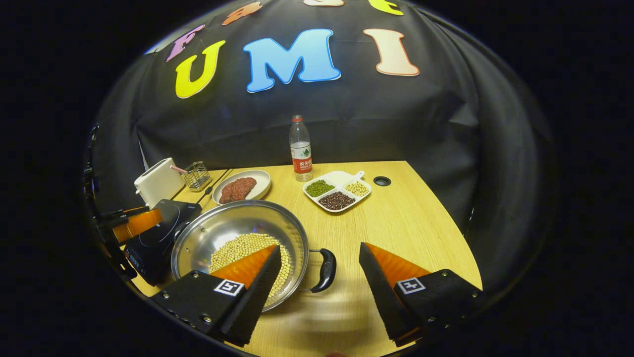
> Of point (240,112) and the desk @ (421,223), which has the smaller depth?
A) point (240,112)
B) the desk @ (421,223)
B
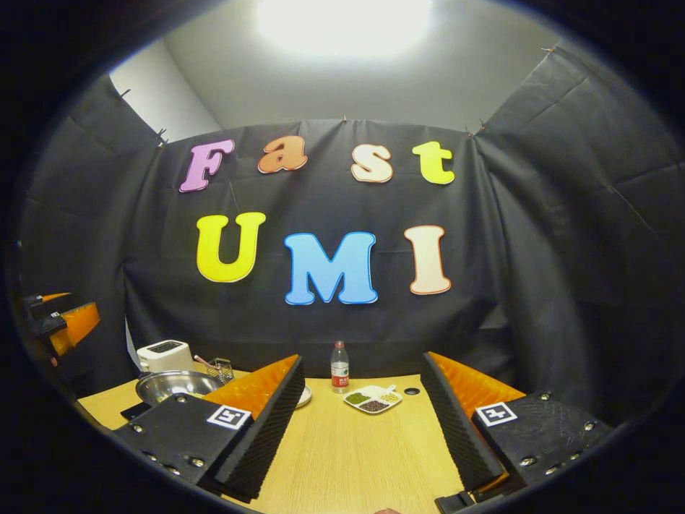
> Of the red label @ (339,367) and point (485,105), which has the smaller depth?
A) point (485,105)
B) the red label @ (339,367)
B
